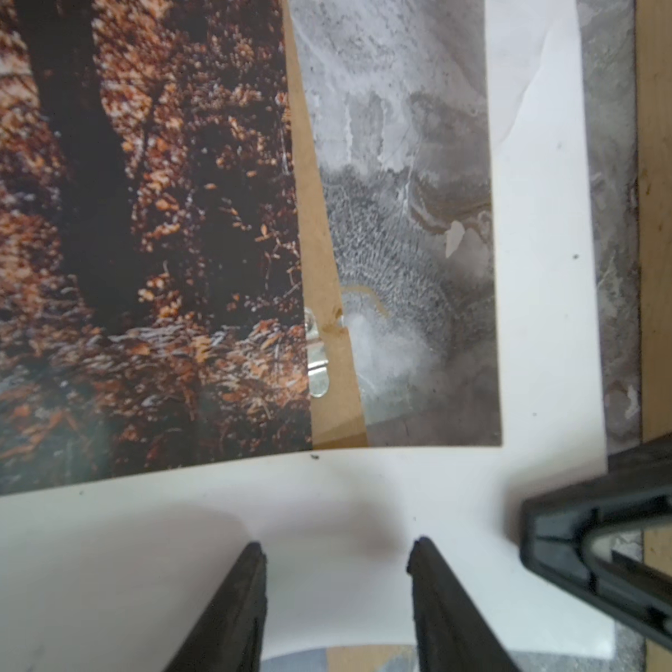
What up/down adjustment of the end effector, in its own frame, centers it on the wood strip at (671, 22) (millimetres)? 131 millimetres up.
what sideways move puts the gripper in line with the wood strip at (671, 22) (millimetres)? 144 millimetres right.
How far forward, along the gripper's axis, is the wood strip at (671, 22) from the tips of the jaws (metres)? Around 0.137 metres.
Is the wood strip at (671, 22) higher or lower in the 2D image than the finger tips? Higher.
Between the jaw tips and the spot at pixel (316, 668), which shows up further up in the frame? The jaw tips.
